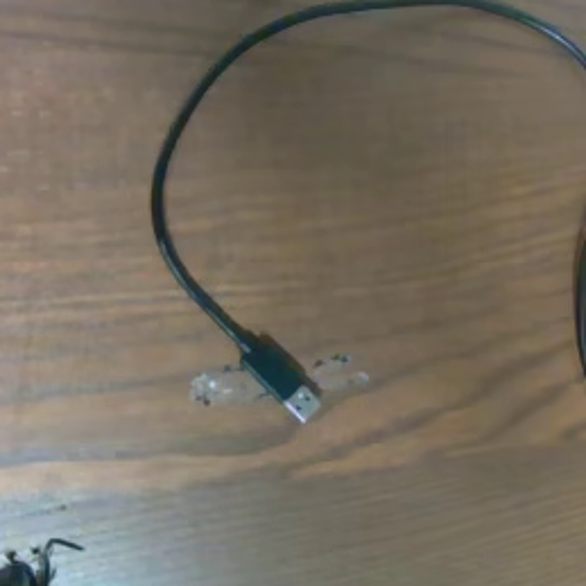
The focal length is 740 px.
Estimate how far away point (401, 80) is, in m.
0.359
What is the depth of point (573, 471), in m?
0.393
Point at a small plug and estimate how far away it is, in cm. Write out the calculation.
Location: (265, 358)
Opposite edges: (248, 342), (315, 409)
Size in pixels = √((315 − 248)² + (409 − 342)²) = 95 px
Physical size ≈ 4.3 cm
Depth = focal length × physical size / size in pixels = 740 × 4.3 / 95 = 33.5 cm
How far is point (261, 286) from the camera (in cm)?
33.6
